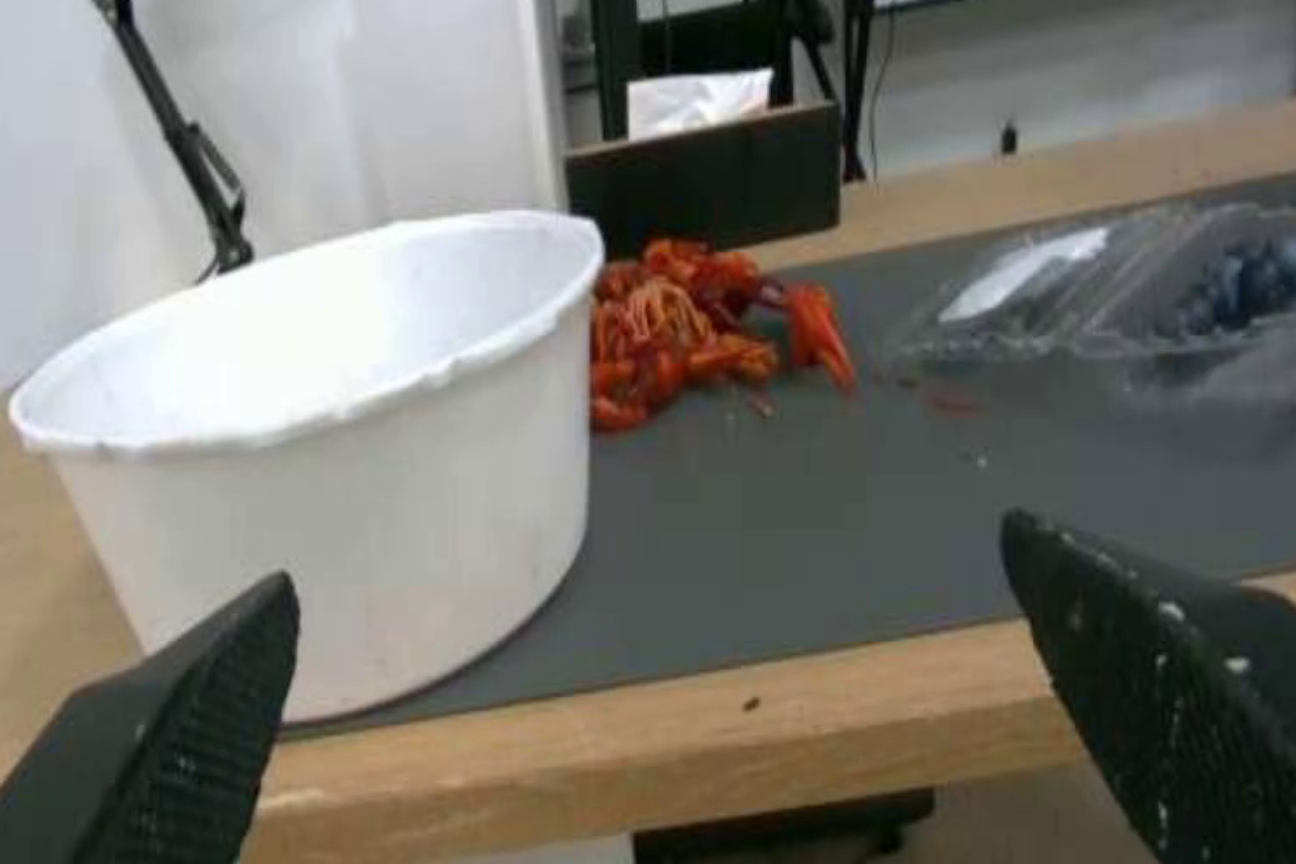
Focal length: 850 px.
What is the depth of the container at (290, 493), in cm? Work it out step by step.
True size ~ 16.6 cm
Endpoints: (106, 567), (587, 375)
Apparent size = sqrt((587 - 106)**2 + (567 - 375)**2) = 518 px
Depth = focal length * true size / apparent size = 850 * 16.6 / 518 = 27.2 cm
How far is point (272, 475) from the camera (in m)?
0.23
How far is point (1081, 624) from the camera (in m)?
0.10
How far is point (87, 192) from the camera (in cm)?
84.0
